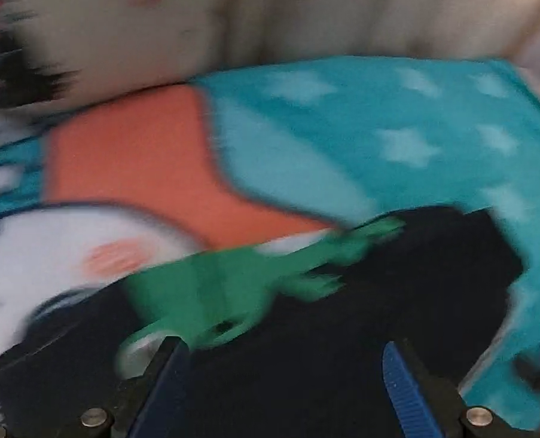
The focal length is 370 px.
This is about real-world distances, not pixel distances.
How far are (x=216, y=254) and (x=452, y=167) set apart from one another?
0.791 ft

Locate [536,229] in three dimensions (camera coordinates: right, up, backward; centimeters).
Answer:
(27.7, -0.5, -31.0)

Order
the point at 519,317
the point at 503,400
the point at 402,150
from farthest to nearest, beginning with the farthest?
the point at 402,150, the point at 519,317, the point at 503,400

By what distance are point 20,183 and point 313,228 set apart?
0.733 feet

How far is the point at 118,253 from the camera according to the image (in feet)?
0.73

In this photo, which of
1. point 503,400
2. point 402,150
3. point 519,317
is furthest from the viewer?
point 402,150

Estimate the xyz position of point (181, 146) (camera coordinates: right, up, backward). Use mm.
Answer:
(-67, 55, -268)

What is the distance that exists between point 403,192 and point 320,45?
0.19 metres

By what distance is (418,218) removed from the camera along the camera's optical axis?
230mm

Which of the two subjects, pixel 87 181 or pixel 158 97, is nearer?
pixel 87 181

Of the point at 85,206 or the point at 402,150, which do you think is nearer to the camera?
the point at 85,206

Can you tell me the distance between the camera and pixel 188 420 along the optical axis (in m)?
0.17

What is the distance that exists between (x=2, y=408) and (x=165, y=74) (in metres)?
0.26

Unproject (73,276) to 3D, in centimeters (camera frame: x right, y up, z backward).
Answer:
(-12.6, -3.5, -21.0)

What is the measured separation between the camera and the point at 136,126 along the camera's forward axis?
26.9 centimetres

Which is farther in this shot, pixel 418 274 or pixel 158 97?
pixel 158 97

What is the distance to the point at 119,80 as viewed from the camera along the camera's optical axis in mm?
246

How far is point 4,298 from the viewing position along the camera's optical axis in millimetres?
192

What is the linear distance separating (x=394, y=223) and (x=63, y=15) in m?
0.24

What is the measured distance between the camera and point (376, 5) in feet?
1.08

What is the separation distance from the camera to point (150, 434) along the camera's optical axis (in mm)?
73

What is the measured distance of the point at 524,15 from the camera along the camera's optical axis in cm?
38.7

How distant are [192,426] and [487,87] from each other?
0.52 m
